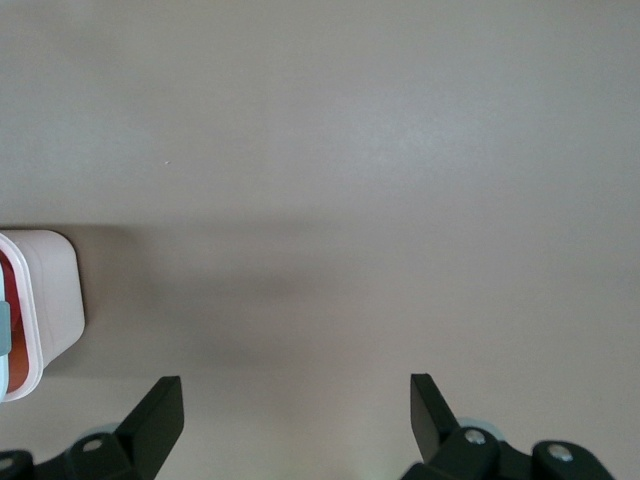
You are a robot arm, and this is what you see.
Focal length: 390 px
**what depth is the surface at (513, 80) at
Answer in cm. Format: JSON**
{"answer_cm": 54.2}

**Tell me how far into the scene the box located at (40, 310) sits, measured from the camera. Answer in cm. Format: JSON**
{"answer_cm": 51.9}

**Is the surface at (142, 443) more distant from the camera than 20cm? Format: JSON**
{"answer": false}

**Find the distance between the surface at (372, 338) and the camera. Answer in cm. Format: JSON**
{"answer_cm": 62.4}

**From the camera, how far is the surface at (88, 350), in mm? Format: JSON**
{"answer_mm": 660}

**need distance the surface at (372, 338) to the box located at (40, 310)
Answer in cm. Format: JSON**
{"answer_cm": 47.8}

